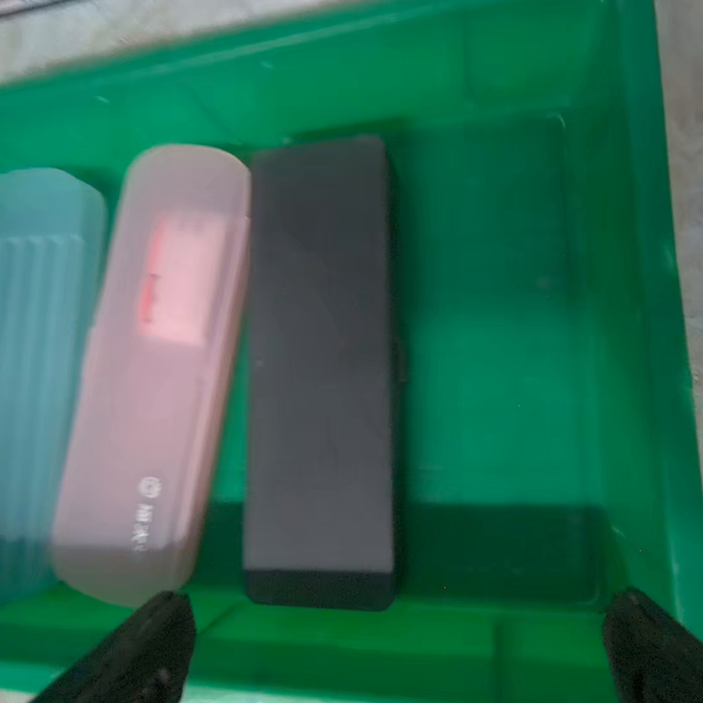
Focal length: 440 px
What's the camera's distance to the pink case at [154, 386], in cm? 22.2 centimetres.
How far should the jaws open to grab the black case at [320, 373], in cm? 6.8 centimetres.
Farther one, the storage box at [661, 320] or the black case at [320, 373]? The black case.
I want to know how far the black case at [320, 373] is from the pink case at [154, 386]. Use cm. 9.4 centimetres.
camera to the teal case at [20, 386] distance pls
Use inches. 9.5 inches.
